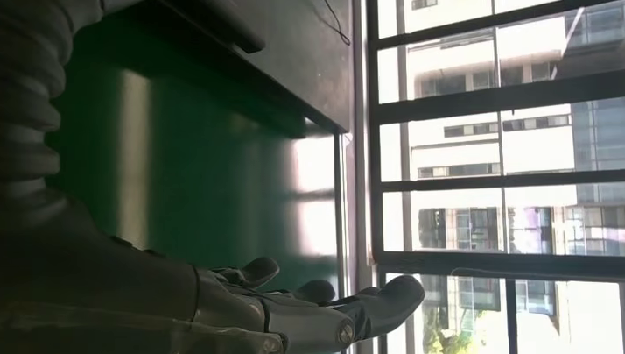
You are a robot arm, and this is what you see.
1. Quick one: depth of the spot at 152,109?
36.2 centimetres
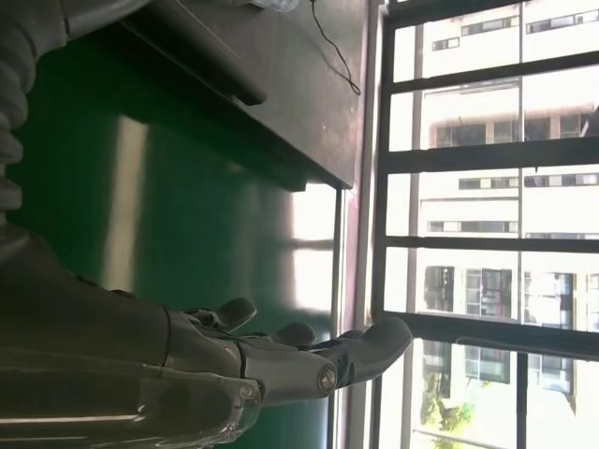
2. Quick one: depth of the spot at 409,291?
233.0 centimetres
